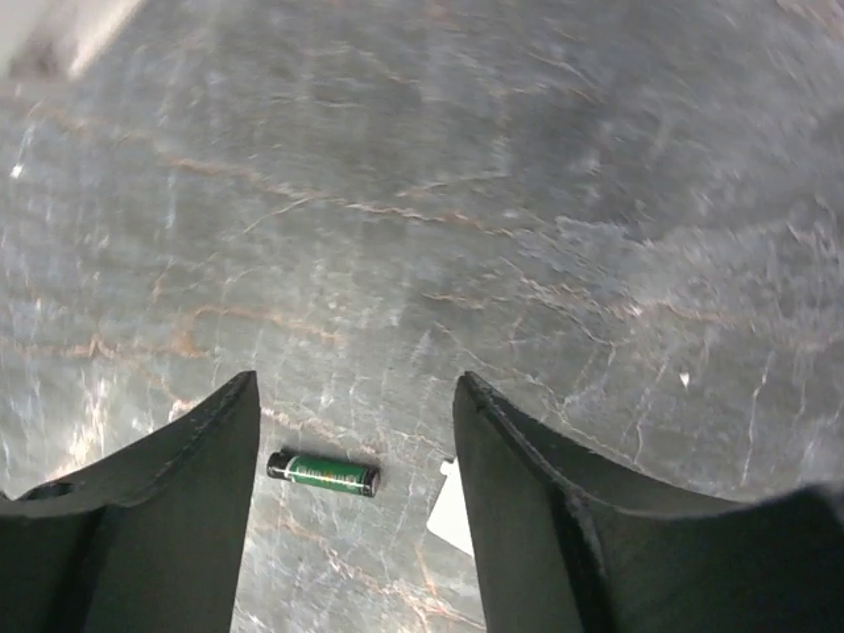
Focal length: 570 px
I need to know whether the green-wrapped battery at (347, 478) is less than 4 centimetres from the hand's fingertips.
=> no
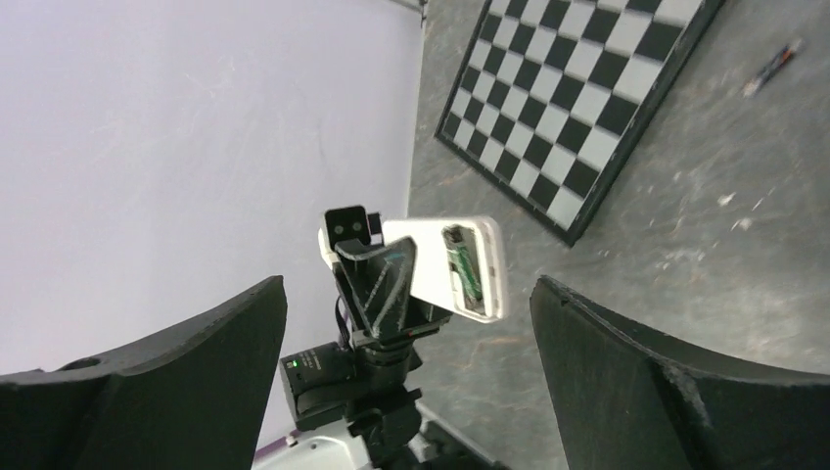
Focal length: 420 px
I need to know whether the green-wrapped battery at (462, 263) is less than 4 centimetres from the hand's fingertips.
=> no
